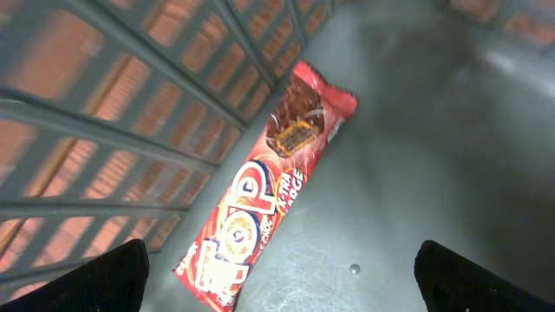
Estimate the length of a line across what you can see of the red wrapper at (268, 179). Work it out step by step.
Physical size ≈ 17.1 cm
Edge pixels: (198, 296), (327, 84)
Size in the image = √((327 - 198)² + (296 - 84)²) = 248 px
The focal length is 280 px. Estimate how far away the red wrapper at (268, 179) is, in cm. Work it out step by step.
Depth = focal length · physical size / size in the image = 280 · 17.1 / 248 = 19.3 cm
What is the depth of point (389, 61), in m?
0.197
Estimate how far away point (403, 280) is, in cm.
17.7
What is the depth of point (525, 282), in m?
0.162
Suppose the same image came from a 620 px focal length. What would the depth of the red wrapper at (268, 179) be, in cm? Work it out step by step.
Depth = focal length · physical size / size in the image = 620 · 17.1 / 248 = 42.8 cm
